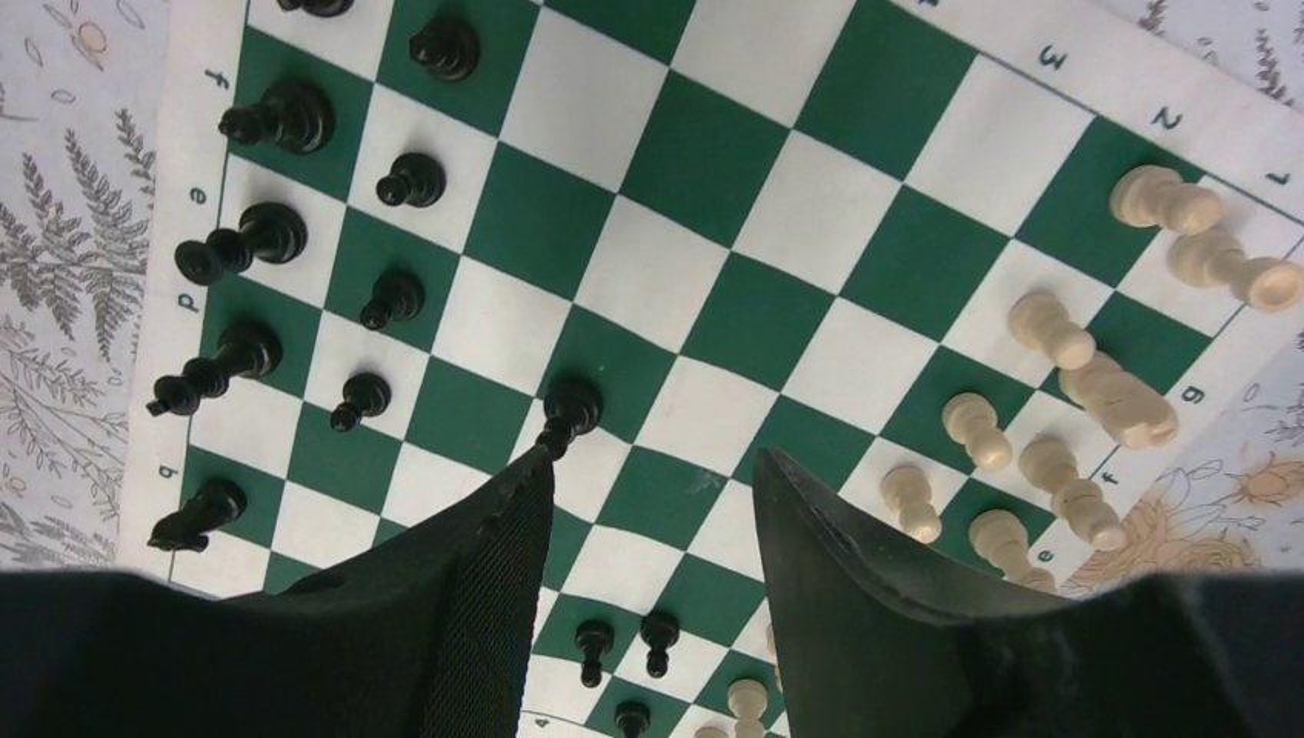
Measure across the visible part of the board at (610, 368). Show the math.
Physical size: about 36.9 cm
Opposite edges: (137, 368), (1258, 368)
Size in pixels = 1258 - 137 = 1121 px
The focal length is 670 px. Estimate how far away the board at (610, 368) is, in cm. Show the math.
Depth = focal length * physical size / size in pixels = 670 * 36.9 / 1121 = 22.1 cm
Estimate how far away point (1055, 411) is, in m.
0.22
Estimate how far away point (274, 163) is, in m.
0.20
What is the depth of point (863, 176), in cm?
18.8
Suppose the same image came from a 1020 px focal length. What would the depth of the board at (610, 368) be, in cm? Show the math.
Depth = focal length * physical size / size in pixels = 1020 * 36.9 / 1121 = 33.6 cm
